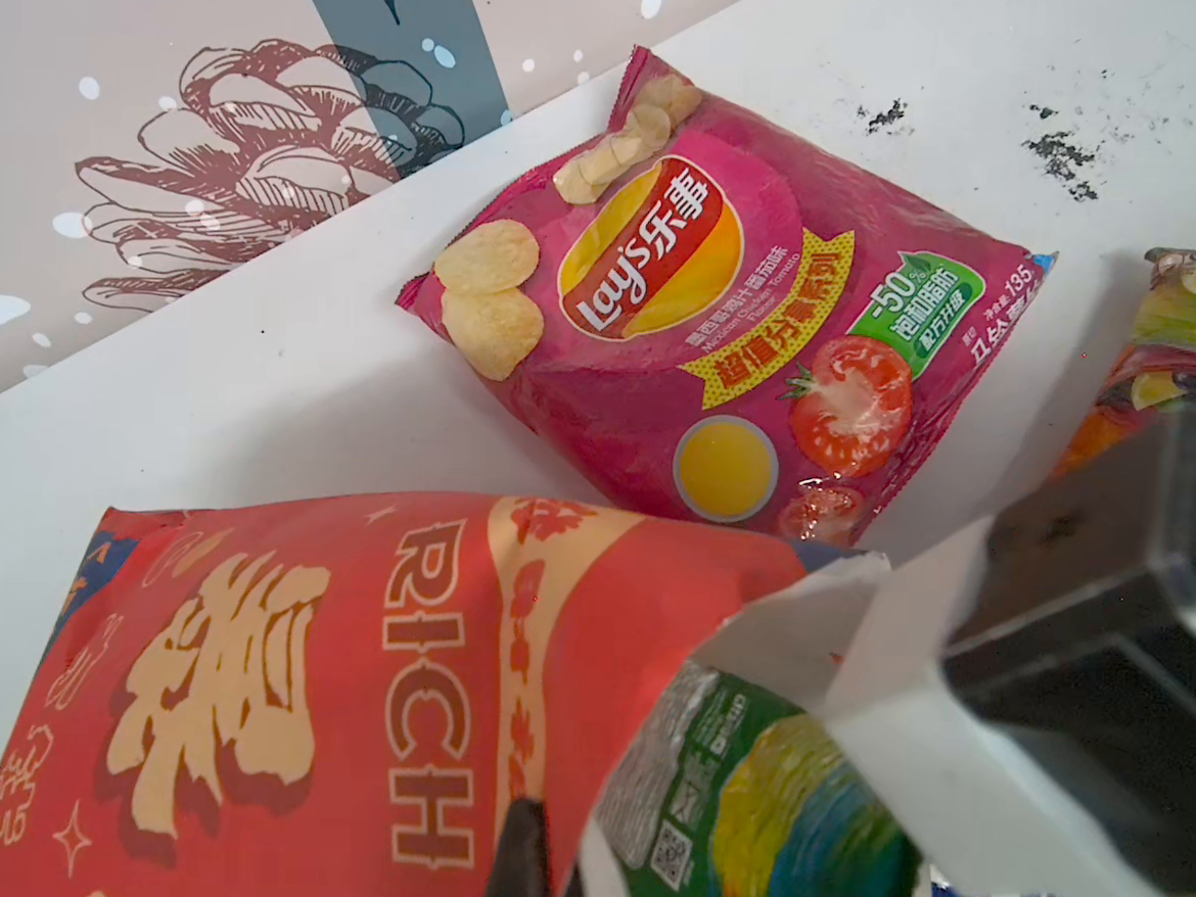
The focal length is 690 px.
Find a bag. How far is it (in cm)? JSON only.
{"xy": [721, 313], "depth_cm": 30.1}
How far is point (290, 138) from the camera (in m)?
0.44
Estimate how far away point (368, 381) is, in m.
0.40
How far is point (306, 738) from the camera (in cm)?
13.6
